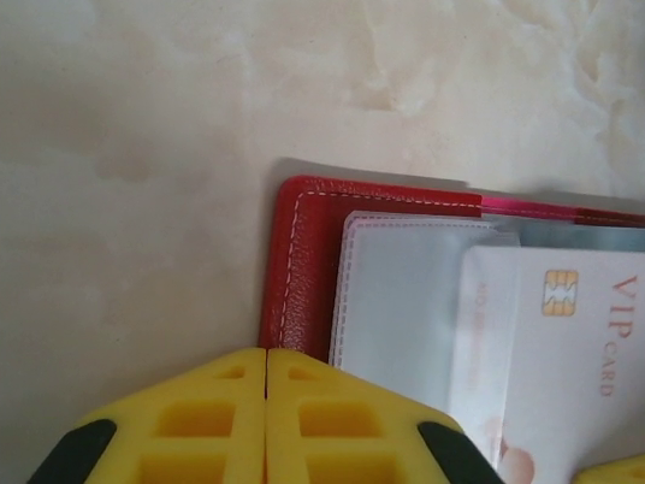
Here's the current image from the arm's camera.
Along the approach vector, what's the offset from the TCP to the vip card at (x=560, y=353)?
A. 47 millimetres
B. 21 millimetres
C. 31 millimetres
=> B
whats the distance gripper tips -> the red leather-like folding card holder at (x=301, y=255)
A. 24 millimetres
B. 13 millimetres
=> A
Operator check: the vip card at (x=560, y=353) left or right of TCP?
A. left
B. right
=> B
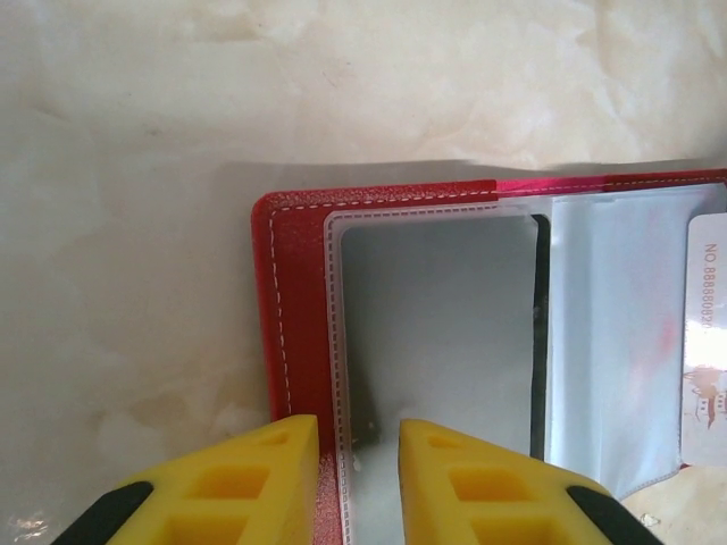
Along the approach vector, what's the offset from the TCP to the white-backed credit card?
A. 47 millimetres
B. 27 millimetres
=> A
Operator check: the white-backed credit card left or right of TCP?
A. right
B. left
=> A
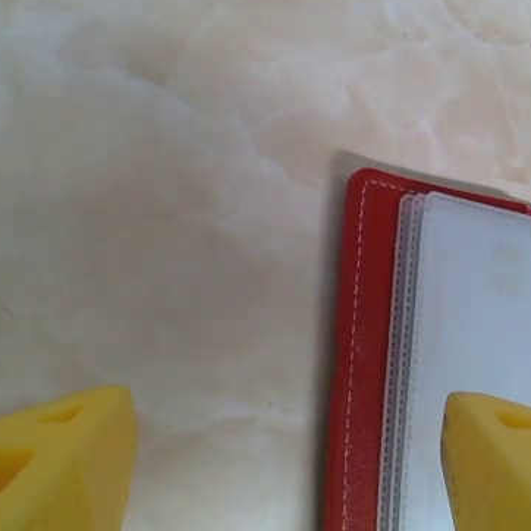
Along the approach vector, what's the offset from the TCP to the open red stitched wallet at (x=500, y=320)?
A. 16 millimetres
B. 54 millimetres
C. 29 millimetres
=> B
Operator check: the open red card holder at (x=361, y=335) left or right of TCP?
A. left
B. right
=> B
